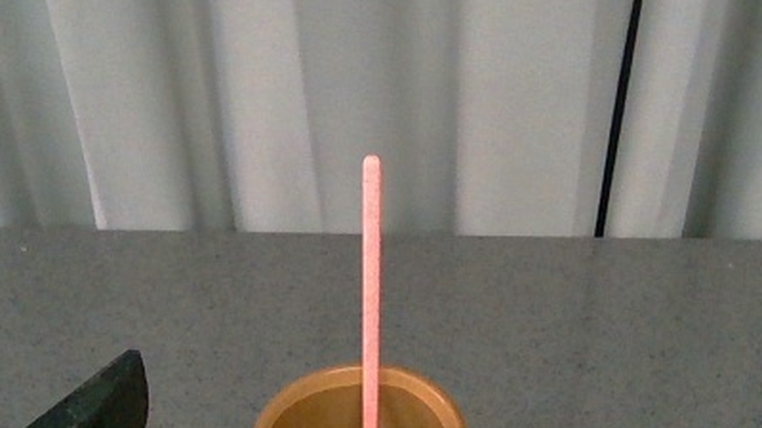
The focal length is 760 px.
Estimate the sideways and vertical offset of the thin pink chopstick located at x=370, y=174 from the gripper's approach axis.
Left: 13 mm; down: 70 mm.
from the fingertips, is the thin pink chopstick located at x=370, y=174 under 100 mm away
No.
